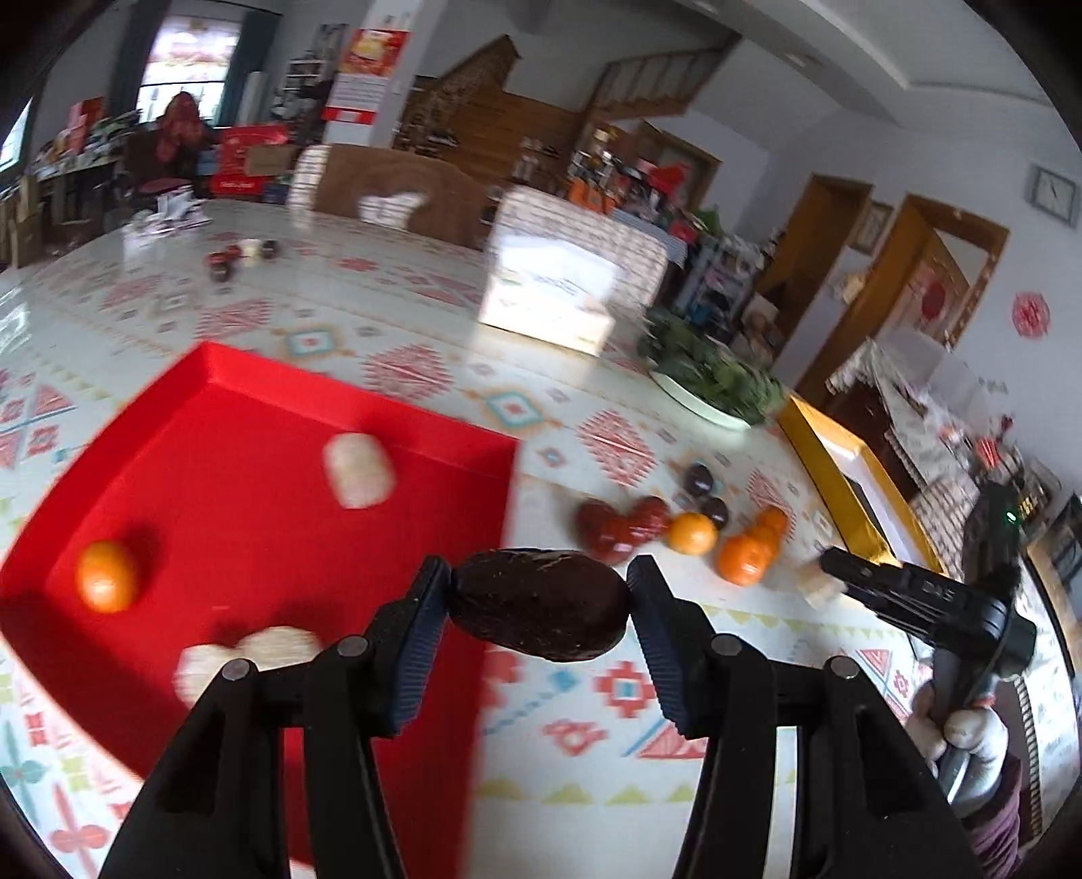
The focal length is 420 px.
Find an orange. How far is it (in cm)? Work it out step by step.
Position in the image: (693, 535)
Edge pixels: (689, 554), (696, 512)
Apparent size = √((696 − 689)² + (554 − 512)²) = 43 px
Physical size ≈ 2.8 cm
Distance from the camera = focal length × physical size / apparent size = 420 × 2.8 / 43 = 27.3 cm
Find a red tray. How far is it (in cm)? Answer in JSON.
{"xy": [208, 477], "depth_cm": 17.8}
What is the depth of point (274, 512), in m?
0.18
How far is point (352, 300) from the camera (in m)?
0.38
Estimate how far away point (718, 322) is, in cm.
356.1
